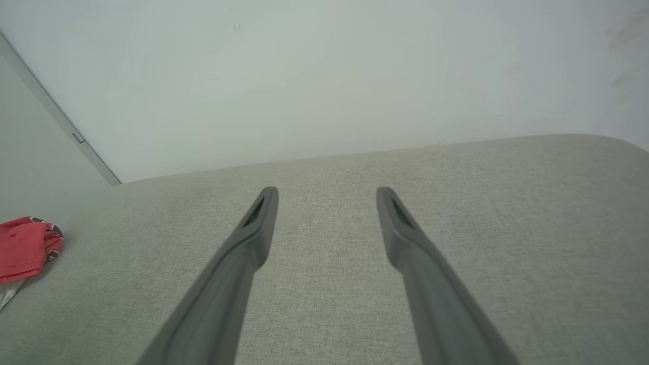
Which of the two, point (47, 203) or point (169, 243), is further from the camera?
point (47, 203)

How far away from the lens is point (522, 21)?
1.390 feet

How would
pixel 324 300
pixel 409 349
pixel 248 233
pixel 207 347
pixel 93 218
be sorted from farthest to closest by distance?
pixel 93 218
pixel 324 300
pixel 409 349
pixel 248 233
pixel 207 347

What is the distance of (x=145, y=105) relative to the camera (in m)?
0.66

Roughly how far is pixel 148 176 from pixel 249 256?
0.93m

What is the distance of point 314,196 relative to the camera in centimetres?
35.9

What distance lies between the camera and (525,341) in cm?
17.1

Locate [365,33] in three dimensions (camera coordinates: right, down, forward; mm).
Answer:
(83, -285, 478)

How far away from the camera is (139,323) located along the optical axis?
0.25 m

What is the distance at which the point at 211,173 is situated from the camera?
529mm

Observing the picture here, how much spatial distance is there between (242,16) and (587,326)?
656mm

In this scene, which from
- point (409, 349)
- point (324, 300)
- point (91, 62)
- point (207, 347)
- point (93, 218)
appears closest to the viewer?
point (207, 347)

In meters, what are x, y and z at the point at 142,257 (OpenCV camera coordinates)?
(-0.247, 0.106, 0.332)

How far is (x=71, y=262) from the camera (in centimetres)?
36.6

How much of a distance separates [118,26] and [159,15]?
0.12 metres

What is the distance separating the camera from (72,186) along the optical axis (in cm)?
72.4

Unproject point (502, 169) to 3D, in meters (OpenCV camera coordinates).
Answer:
(0.244, -0.015, 0.329)

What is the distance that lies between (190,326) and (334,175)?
0.35 metres

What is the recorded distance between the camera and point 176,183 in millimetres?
521

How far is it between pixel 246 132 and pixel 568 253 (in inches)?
25.17

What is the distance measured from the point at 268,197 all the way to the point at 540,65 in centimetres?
61.3

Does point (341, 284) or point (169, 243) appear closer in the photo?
point (341, 284)

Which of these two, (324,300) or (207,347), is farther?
(324,300)
